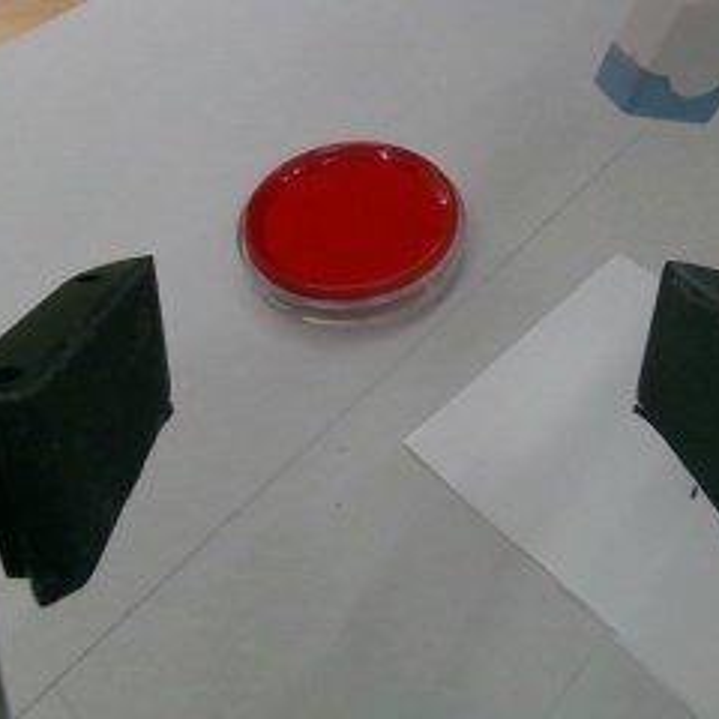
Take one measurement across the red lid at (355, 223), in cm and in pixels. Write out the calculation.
Physical size: about 7.4 cm
Edge pixels: (244, 223), (456, 223)
Apparent size = 456 - 244 = 212 px
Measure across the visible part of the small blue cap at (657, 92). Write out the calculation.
Physical size: about 2.5 cm
Edge pixels: (601, 71), (713, 113)
Apparent size = sqrt((713 - 601)^2 + (113 - 71)^2) = 120 px
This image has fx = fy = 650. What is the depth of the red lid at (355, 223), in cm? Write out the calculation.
Depth = focal length * physical size / apparent size = 650 * 7.4 / 212 = 22.7 cm
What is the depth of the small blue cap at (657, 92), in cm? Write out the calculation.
Depth = focal length * physical size / apparent size = 650 * 2.5 / 120 = 13.5 cm
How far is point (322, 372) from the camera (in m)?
0.209
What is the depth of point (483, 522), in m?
0.176
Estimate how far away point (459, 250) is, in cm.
22.9
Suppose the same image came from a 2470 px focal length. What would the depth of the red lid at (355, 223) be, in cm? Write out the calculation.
Depth = focal length * physical size / apparent size = 2470 * 7.4 / 212 = 86.2 cm
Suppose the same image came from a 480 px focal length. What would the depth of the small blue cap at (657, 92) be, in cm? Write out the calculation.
Depth = focal length * physical size / apparent size = 480 * 2.5 / 120 = 10.0 cm
